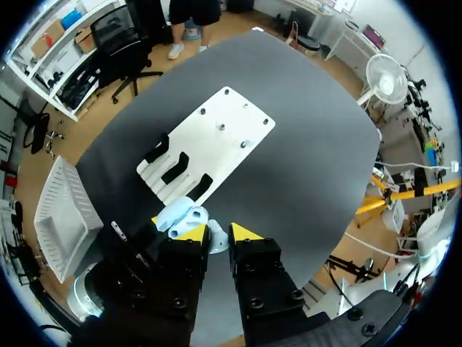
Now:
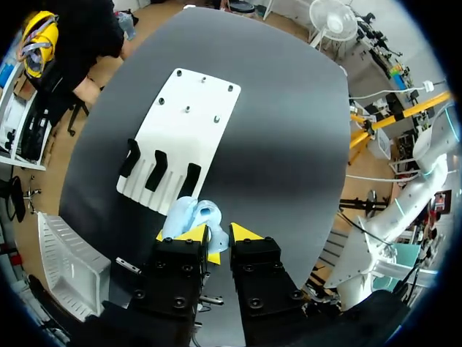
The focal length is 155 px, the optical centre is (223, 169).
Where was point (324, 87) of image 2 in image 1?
[354, 145]
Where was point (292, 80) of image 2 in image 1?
[325, 130]
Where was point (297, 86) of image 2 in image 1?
[328, 137]
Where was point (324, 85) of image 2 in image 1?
[355, 143]
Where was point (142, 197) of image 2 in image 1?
[155, 185]
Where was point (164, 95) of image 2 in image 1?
[206, 107]
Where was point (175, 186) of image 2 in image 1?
[186, 187]
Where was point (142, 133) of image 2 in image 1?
[175, 133]
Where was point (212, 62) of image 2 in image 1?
[258, 91]
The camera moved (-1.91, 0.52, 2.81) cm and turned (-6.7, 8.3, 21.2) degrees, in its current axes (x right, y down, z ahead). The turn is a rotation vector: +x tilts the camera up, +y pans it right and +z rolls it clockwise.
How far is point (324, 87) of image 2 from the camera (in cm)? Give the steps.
In image 1: (354, 145)
Lens distortion: too large to triangulate
Estimated depth ≈ 34.3 cm
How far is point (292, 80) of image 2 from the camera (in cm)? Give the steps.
In image 1: (325, 130)
Lens distortion: too large to triangulate
Estimated depth ≈ 32.7 cm
